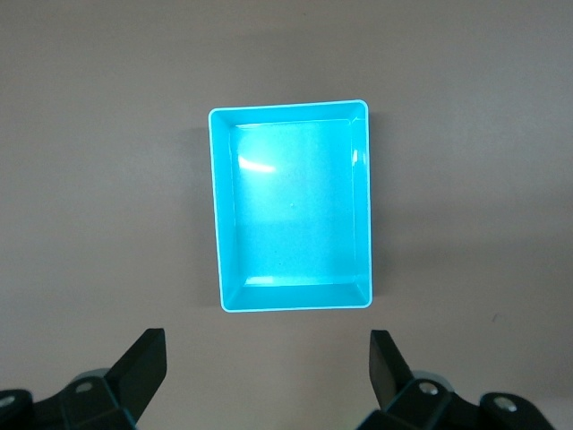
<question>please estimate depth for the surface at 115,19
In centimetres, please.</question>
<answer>61 cm.</answer>
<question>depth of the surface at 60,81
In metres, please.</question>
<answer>0.62 m.</answer>
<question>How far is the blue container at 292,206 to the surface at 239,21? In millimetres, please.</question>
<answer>337 mm.</answer>
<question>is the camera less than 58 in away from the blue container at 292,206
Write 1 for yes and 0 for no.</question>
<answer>1</answer>
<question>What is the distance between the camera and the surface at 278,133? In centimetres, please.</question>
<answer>62 cm.</answer>
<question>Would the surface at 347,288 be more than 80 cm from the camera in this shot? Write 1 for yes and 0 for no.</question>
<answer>0</answer>
